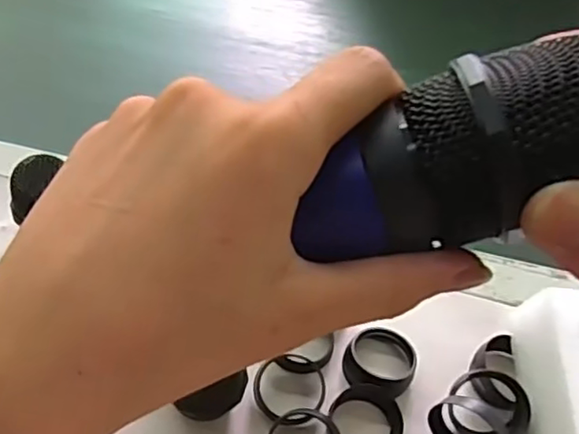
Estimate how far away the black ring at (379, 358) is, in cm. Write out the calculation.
Edge pixels: (341, 362), (416, 362)
Physical size ≈ 4.8 cm
Size in pixels = 416 − 341 = 75 px
Focal length ≈ 620 px
Depth = focal length × physical size / size in pixels = 620 × 4.8 / 75 = 39.7 cm
